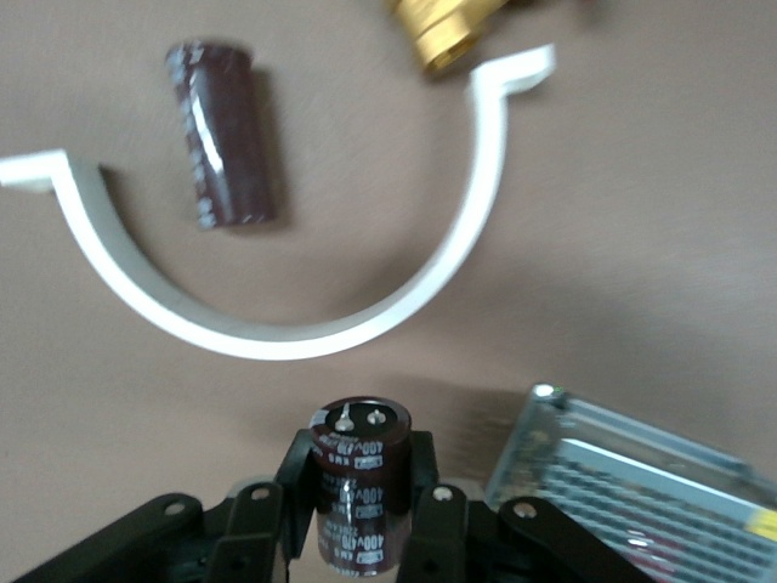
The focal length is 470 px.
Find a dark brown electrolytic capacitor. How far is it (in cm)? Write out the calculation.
Location: (209, 72)
Edges: (205, 41), (236, 224)
Size in pixels = √((236 - 205)² + (224 - 41)²) = 186 px
Physical size ≈ 6.2 cm
Distance from the camera = focal length × physical size / size in pixels = 470 × 6.2 / 186 = 15.7 cm
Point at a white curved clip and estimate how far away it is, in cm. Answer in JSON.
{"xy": [95, 225], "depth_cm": 17.1}
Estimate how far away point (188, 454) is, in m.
0.210
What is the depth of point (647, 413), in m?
0.206
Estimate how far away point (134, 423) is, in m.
0.207
